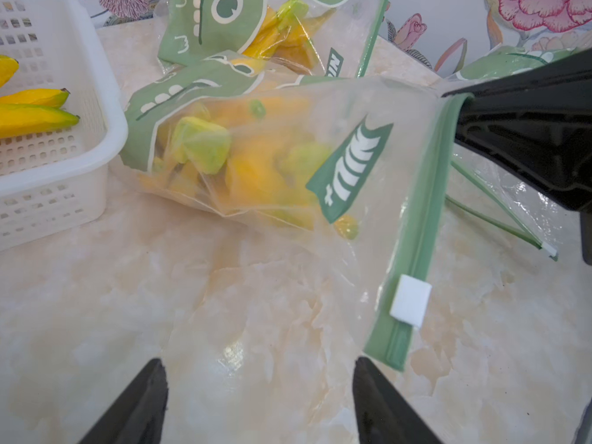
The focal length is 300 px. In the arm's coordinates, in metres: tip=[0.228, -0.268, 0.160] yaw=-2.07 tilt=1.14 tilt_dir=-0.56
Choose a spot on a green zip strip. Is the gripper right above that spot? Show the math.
Green zip strip: pixel (387, 345)
Where the gripper would land: (230, 420)
Error right in the image ≈ 0.043 m
Error up in the image ≈ 0.010 m
Image right, in the arm's axes = (cos(yaw), sin(yaw)) = (cos(-2.07), sin(-2.07)) = (-0.479, -0.878)
Image up, in the arm's axes = (-sin(yaw), cos(yaw)) = (0.878, -0.479)
Move = error right × image right + error up × image up = 0.043 × (-0.479, -0.878) + 0.010 × (0.878, -0.479) = (-0.012, -0.043) m
Goal = tip + move = (0.228, -0.268) + (-0.012, -0.043) = (0.216, -0.311) m
Distance to move = √((-0.012)² + (-0.043)²) = 0.045 m
Lined up (within 0.02 m)? 0.045 ≥ 0.02, so no
